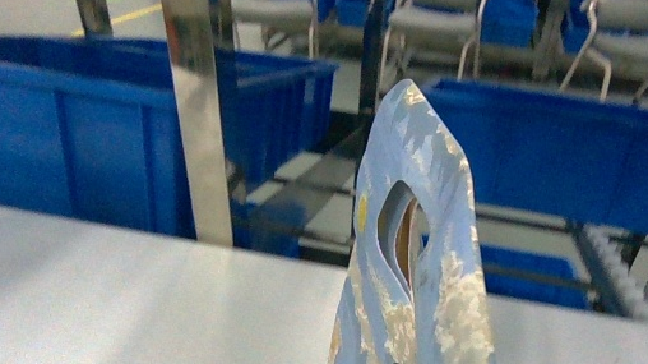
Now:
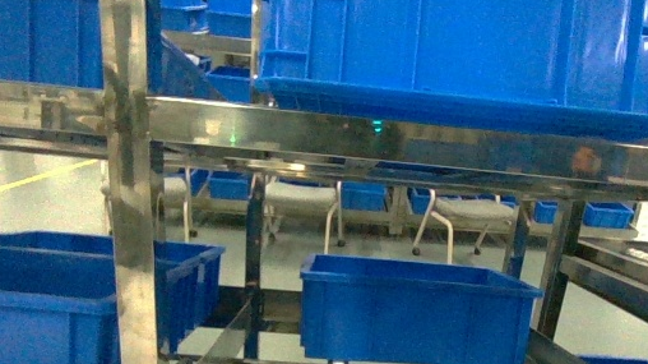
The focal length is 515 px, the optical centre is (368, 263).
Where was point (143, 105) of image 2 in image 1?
out of view
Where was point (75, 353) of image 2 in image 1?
[151, 152]
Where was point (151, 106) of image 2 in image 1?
out of view
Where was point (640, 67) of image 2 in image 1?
out of view
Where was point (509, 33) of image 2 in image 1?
out of view
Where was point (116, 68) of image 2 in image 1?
out of view
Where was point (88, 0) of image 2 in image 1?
out of view
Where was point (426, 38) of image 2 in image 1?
out of view
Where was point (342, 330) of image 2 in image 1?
hidden
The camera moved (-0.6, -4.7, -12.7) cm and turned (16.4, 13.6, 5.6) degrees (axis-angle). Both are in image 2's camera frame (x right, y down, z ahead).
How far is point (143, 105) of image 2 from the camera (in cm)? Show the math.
In image 1: out of view, so can't triangulate
Depth by eye ≈ 44.2 cm
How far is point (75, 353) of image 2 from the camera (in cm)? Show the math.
In image 1: (151, 152)
Lens distortion: small
With the camera's turn undone = (151, 152) rotated by (-16.4, -13.6, -5.6) degrees = (-12, 327)
Shift in x = -12 - 75 = -87 px
Pixels from centre = -12 - 368 = -380 px
Depth = (focal length · move right - pixels from centre · move ahead) / shift = (515 · (-0.6) - (-380) · (-12.7)) / (-87) = (-309 - 4826) / (-87) = -5135 / (-87) = 59.0 cm
